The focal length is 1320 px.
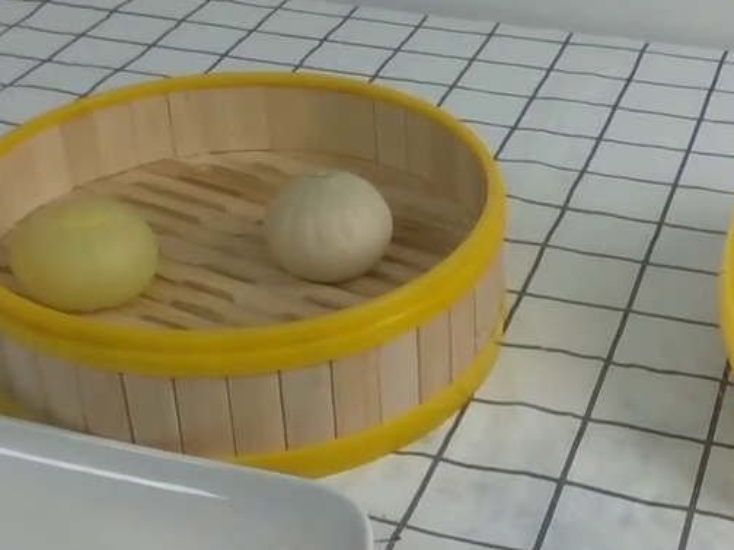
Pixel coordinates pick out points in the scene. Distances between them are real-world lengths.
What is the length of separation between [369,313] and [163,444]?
88 millimetres

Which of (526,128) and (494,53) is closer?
(526,128)

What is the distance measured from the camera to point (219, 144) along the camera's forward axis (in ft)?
2.100

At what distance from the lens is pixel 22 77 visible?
808 mm

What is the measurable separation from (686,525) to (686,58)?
0.419 metres

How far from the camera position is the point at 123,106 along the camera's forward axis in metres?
0.618

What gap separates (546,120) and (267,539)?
0.366 meters

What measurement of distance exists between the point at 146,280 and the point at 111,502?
0.110 meters

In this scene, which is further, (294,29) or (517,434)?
(294,29)

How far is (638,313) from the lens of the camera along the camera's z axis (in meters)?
0.566

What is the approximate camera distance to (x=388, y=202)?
1.978 ft

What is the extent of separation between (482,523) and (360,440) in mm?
57

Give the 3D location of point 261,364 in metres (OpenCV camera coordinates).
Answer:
(-0.036, 0.031, 0.455)

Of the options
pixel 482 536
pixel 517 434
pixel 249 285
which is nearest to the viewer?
pixel 482 536

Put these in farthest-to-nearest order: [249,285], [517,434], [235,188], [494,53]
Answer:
[494,53] → [235,188] → [249,285] → [517,434]

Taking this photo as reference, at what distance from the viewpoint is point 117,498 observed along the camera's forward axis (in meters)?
0.466

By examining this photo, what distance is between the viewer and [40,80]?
31.63 inches

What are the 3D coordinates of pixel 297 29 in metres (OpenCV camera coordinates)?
(-0.043, -0.155, 0.860)

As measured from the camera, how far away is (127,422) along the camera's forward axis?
473 mm

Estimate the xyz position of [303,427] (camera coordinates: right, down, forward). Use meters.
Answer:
(-0.023, 0.055, 0.473)

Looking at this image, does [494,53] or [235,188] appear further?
[494,53]

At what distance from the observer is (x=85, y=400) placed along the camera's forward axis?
18.70 inches

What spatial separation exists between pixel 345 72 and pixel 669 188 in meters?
0.229
